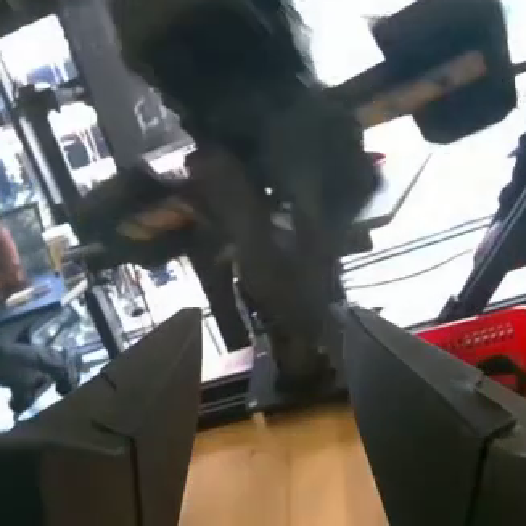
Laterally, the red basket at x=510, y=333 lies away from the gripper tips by 23.8 centimetres to the right.
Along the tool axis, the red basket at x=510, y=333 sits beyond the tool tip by 30.0 centimetres.
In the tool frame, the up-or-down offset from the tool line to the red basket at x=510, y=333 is 17.3 centimetres down.
